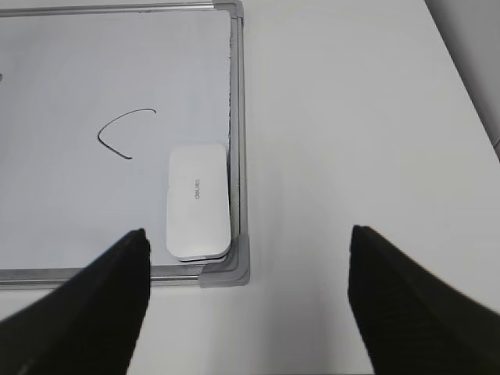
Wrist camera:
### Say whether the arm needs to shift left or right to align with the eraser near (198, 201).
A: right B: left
B

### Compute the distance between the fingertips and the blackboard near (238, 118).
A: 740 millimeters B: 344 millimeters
B

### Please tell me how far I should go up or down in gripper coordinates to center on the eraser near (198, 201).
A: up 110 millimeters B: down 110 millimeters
B

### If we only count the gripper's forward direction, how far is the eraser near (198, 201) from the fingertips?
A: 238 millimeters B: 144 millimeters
A

